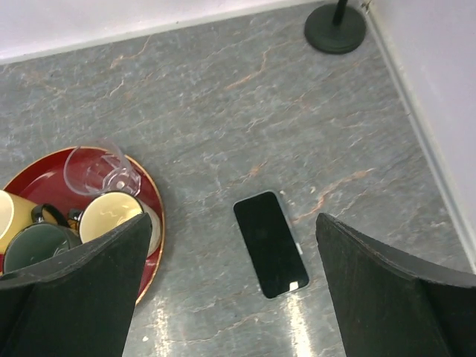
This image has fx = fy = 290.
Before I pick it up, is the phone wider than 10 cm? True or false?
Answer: false
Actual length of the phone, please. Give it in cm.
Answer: 14.4 cm.
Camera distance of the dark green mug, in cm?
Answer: Estimated at 40.3 cm.
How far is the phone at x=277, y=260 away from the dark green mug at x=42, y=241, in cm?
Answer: Estimated: 33.2 cm.
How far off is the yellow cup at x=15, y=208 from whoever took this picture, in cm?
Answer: I'd estimate 37.4 cm.
